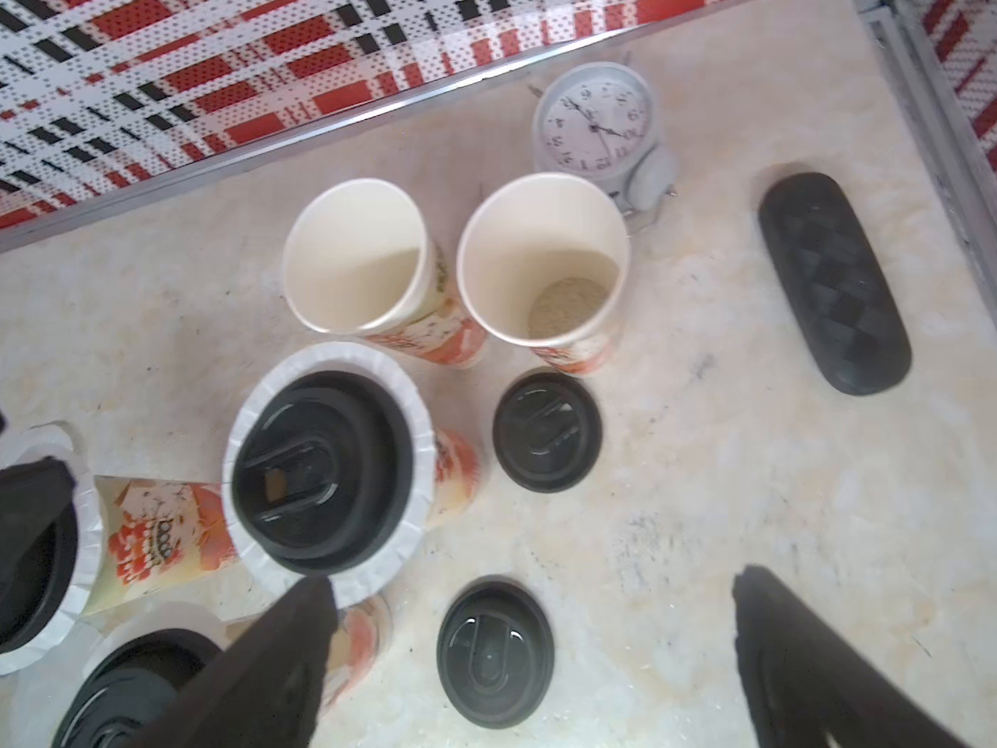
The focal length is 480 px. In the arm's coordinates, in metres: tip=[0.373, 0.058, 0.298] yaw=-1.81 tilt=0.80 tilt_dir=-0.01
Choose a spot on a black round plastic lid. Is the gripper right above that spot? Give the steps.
Black round plastic lid: at (6, 625)
Going straight down, the gripper lands at: (617, 537)
Gap right in the picture ≈ -0.307 m
Gap up in the picture ≈ -0.037 m
Picture right, in the arm's axes = (cos(yaw), sin(yaw)) = (cos(-1.81), sin(-1.81)) = (-0.237, -0.972)
Picture up, in the arm's axes = (-sin(yaw), cos(yaw)) = (0.972, -0.237)
Move = gap right · picture right + gap up · picture up = -0.307 · (-0.237, -0.972) + (-0.037) · (0.972, -0.237) = (0.037, 0.307) m
Target = tip + move = (0.373, 0.058) + (0.037, 0.307) = (0.410, 0.365) m
Length of the move = √(0.037² + 0.307²) = 0.309 m
Lined up (within 0.02 m)? 0.309 ≥ 0.02, so no
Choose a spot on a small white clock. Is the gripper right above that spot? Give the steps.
Small white clock: at (597, 128)
Going straight down, the gripper lands at: (617, 537)
Gap right in the picture ≈ 0.002 m
Gap up in the picture ≈ 0.299 m
Picture right, in the arm's axes = (cos(yaw), sin(yaw)) = (cos(-1.81), sin(-1.81)) = (-0.237, -0.972)
Picture up, in the arm's axes = (-sin(yaw), cos(yaw)) = (0.972, -0.237)
Move = gap right · picture right + gap up · picture up = 0.002 · (-0.237, -0.972) + 0.299 · (0.972, -0.237) = (0.290, -0.073) m
Target = tip + move = (0.373, 0.058) + (0.290, -0.073) = (0.663, -0.015) m
Length of the move = √(0.290² + (-0.073)²) = 0.299 m
Lined up (within 0.02 m)? 0.299 ≥ 0.02, so no
